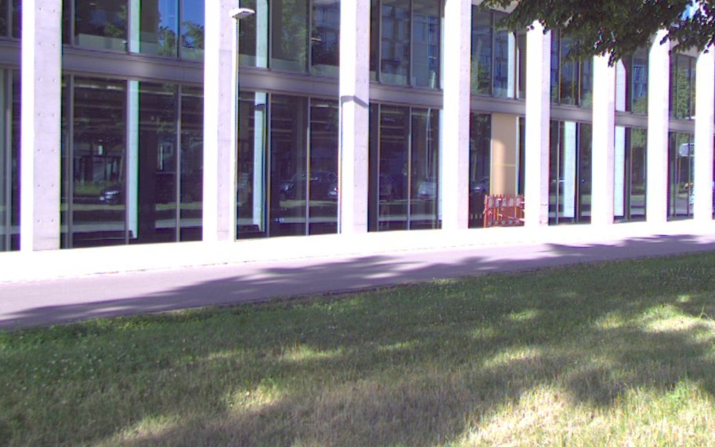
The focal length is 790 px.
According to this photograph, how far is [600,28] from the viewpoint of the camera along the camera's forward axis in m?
11.1

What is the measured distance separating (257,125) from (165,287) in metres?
11.8

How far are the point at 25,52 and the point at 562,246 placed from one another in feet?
36.2

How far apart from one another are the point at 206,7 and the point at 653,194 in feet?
63.0

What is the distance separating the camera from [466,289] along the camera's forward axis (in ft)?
34.1

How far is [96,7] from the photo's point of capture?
26643mm

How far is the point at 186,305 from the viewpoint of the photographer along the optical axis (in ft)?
29.1

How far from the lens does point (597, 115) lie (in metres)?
26.2

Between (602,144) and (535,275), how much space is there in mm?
15623

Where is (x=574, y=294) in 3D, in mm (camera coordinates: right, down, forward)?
(2669, 836, 9850)

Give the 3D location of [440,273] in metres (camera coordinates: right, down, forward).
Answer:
(1.26, 0.72, 12.06)

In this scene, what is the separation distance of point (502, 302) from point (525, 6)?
3.43 metres

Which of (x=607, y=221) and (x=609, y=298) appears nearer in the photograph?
(x=609, y=298)

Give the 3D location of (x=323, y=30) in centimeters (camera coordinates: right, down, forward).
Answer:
(-150, -830, 3472)

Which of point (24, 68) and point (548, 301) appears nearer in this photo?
point (548, 301)

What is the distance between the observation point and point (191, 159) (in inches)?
702

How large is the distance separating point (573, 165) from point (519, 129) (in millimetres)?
3957

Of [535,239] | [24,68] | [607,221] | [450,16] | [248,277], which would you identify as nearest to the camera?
[248,277]

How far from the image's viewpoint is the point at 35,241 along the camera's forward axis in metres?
13.6

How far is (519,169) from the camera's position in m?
28.8

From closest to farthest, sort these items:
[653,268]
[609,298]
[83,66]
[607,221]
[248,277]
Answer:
[609,298]
[248,277]
[653,268]
[83,66]
[607,221]

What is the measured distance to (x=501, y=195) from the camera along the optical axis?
24853 millimetres

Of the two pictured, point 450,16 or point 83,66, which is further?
point 450,16
